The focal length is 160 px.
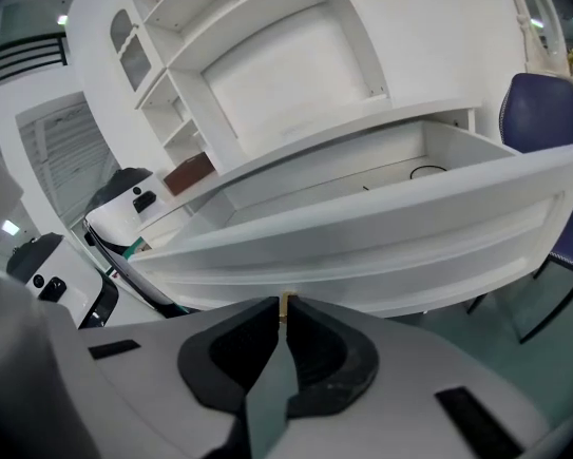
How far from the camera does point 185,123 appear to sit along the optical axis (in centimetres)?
50.8

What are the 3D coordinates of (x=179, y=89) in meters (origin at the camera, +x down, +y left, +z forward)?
(-0.543, 0.419, 0.417)

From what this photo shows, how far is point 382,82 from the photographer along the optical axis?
0.34m

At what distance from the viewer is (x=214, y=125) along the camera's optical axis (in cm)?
58.7

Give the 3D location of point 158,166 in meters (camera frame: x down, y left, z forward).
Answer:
(-0.453, 0.943, 0.929)

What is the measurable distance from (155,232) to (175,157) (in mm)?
442

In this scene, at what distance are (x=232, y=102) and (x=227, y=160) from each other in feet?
1.04

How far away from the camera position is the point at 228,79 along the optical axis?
54.8 centimetres

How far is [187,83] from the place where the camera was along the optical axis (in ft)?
1.46

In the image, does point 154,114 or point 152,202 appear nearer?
point 154,114

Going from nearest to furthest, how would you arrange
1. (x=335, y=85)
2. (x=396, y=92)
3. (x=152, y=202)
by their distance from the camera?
1. (x=396, y=92)
2. (x=335, y=85)
3. (x=152, y=202)

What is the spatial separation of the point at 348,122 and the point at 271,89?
0.66 meters

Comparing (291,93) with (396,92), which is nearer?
(396,92)

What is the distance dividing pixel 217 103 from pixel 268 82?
27.6cm

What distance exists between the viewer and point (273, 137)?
0.71m

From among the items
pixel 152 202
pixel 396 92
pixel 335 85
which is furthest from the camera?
pixel 152 202

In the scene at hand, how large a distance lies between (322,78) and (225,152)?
1.757ft

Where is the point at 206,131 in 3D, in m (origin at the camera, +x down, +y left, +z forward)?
(-0.399, 0.330, 0.542)

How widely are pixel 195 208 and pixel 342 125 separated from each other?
1.166 ft

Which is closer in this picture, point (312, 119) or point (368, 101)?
point (368, 101)

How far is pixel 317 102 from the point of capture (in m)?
0.57

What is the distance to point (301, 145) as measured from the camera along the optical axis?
0.19m

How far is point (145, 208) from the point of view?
0.72 m
